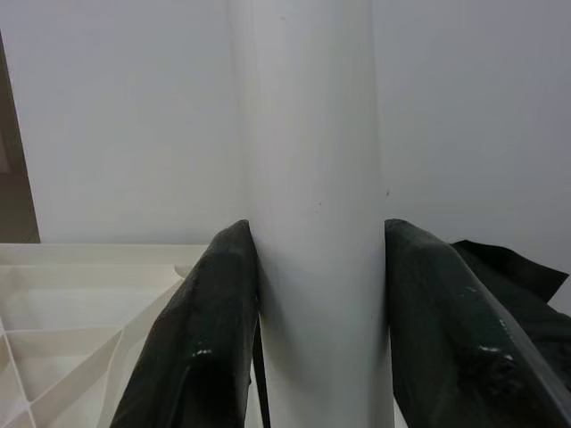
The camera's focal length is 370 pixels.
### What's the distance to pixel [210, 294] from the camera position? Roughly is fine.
6 cm

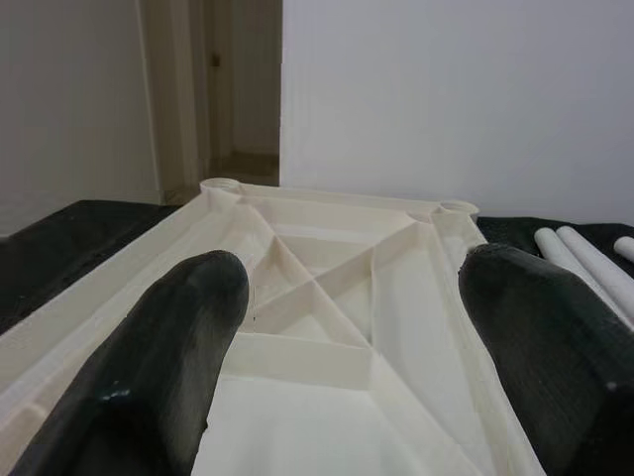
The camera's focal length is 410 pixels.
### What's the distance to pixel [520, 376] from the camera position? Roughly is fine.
8 cm

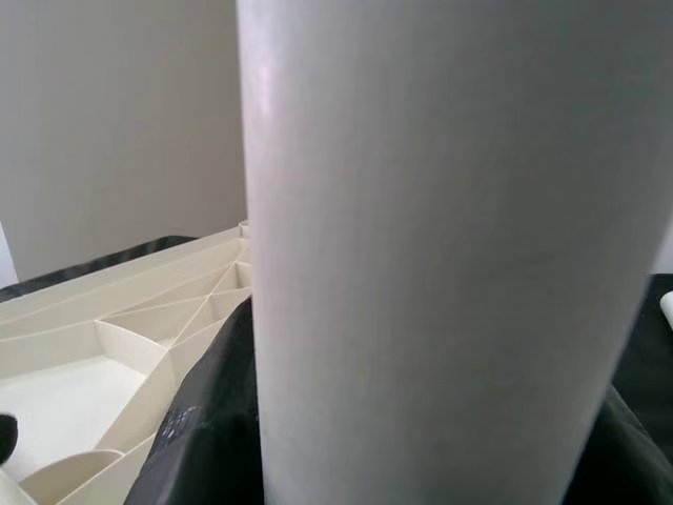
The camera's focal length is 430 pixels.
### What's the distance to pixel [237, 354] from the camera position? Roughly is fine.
7 cm

